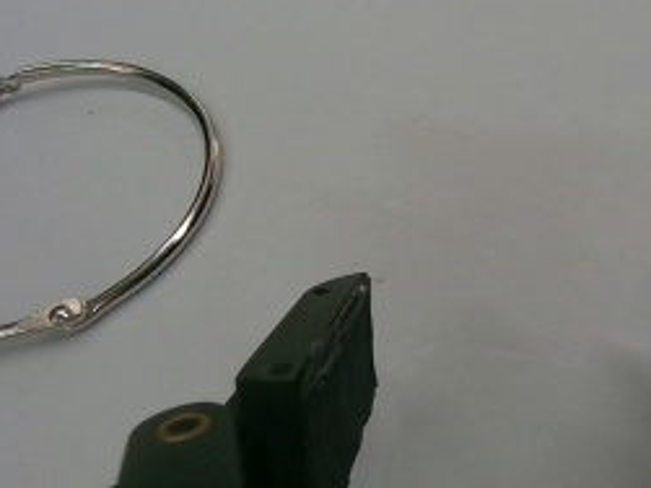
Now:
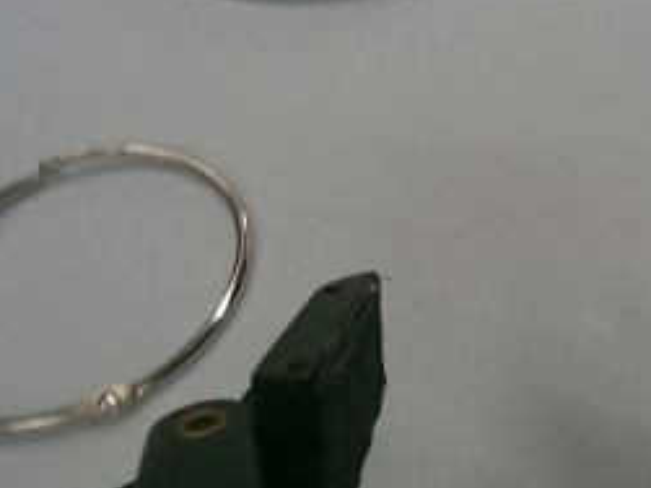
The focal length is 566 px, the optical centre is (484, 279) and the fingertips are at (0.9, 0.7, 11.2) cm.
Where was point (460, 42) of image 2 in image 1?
out of view
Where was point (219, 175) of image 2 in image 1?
[190, 92]
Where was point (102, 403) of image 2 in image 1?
[54, 317]
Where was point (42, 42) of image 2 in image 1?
out of view
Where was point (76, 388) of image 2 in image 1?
[29, 303]
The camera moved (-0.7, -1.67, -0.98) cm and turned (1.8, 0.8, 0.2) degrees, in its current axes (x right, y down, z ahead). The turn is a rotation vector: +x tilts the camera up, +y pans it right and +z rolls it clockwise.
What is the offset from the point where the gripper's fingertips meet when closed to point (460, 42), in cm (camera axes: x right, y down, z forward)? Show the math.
In image 1: out of view, so can't triangulate
Estimated depth ≈ 20.3 cm
Right of the camera = (x − centre x) × depth / focal length = (460 − 484) × 20.3 / 566 = -0.9 cm
Down from the camera = (y − centre y) × depth / focal length = (42 − 279) × 20.3 / 566 = -8.5 cm
Offset = (right, down, depth) − fingertips = (-0.9, -8.5, 20.3) − (0.9, 0.7, 11.2) = (-1.8, -9.2, 9.1) cm
Between the fingers? no
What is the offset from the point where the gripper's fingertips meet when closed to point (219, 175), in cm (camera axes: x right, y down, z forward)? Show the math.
In image 1: (190, 92)
Lens distortion: small
Without the rotation = (190, 92) rotated by (-1.8, -0.8, -0.2) degrees = (182, 111)
Parallax in y = 111 − 175 = -64 px
Pixels from centre = 111 − 279 = -168 px
Depth = (focal length × move down − pixels from centre × move ahead) / parallax = (566 × (-1.67) − (-168) × (-0.98)) / (-64) = (-945.22 − 164.64) / (-64) = -1109.86 / (-64) = 17.3 cm
Right of the camera = (x − centre x) × depth / focal length = (219 − 484) × 17.3 / 566 = -8.1 cm
Down from the camera = (y − centre y) × depth / focal length = (175 − 279) × 17.3 / 566 = -3.2 cm
Offset = (right, down, depth) − fingertips = (-8.1, -3.2, 17.3) − (0.9, 0.7, 11.2) = (-9.0, -3.9, 6.1) cm
Between the fingers? no
